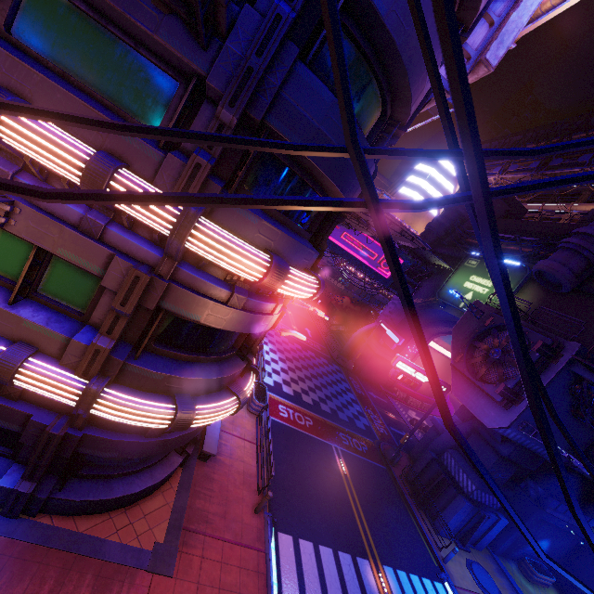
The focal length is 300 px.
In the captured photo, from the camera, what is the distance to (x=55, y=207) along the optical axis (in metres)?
6.31

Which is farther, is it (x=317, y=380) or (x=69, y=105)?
(x=317, y=380)

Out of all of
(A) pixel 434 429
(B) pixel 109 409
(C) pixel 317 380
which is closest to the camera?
(B) pixel 109 409

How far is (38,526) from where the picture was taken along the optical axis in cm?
795

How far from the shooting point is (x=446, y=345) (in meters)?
38.3

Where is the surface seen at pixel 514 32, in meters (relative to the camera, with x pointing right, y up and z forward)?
(6.90, 8.41, 9.42)

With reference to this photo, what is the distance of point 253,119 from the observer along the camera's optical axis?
6027 millimetres

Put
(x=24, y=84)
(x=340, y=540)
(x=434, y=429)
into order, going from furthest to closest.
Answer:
(x=434, y=429) → (x=340, y=540) → (x=24, y=84)

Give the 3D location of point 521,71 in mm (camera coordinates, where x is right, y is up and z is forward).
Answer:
(48583, 48985, 64375)

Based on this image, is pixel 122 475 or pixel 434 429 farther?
pixel 434 429

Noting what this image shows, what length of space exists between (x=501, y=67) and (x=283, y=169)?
8660cm

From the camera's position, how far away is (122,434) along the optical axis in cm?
823

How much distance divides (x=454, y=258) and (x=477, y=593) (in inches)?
1099

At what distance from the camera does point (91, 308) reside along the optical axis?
729 cm

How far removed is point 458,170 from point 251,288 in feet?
24.1

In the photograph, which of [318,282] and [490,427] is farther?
[490,427]

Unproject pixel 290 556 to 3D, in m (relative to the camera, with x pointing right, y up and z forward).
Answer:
(-0.27, -10.07, 11.52)

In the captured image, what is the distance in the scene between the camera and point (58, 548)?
7793mm

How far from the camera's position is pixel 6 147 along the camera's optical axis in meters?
5.51

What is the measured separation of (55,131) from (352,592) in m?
17.2

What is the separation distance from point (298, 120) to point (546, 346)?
55.2ft

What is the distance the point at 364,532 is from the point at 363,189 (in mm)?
18786

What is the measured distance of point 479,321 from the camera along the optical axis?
20281 mm
